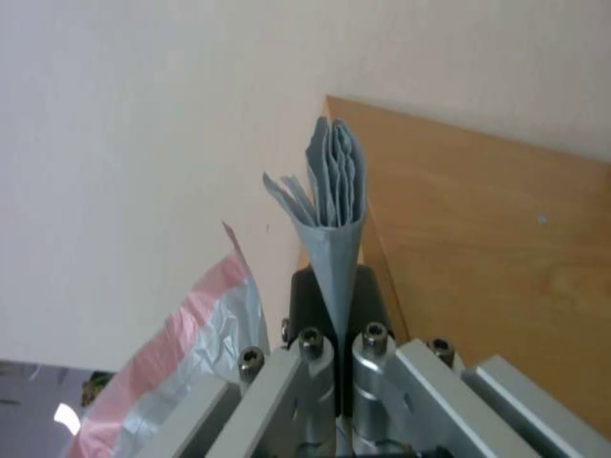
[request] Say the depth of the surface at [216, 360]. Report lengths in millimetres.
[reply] About 193 millimetres
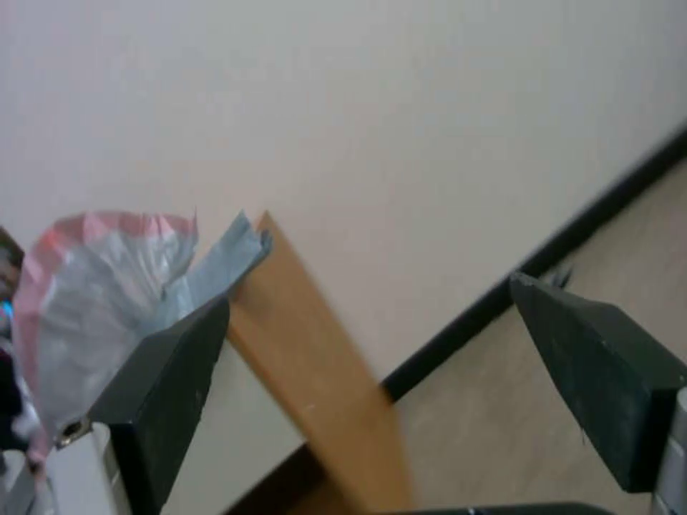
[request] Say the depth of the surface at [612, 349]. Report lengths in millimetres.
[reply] About 79 millimetres
